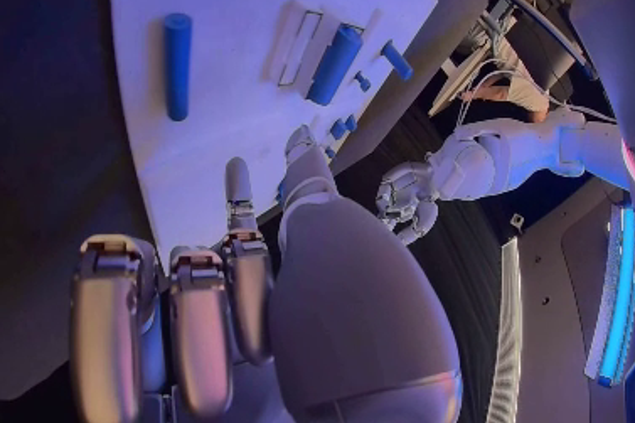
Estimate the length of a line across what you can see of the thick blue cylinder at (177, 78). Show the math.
Real size ≈ 5.0 cm
Opposite edges: (177, 14), (177, 120)
Apparent size = 120 - 14 = 106 px
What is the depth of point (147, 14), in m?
0.08
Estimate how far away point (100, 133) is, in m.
0.10
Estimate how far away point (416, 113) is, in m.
1.83
